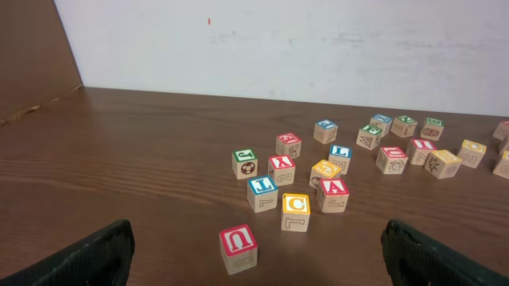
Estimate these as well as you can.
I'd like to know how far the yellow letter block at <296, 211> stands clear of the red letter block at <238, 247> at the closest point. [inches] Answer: 1.7 inches.
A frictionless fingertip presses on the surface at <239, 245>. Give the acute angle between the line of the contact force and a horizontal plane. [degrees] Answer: 89°.
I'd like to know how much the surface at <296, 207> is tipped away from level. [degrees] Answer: 3°.
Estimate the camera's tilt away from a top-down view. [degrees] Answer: 58°.
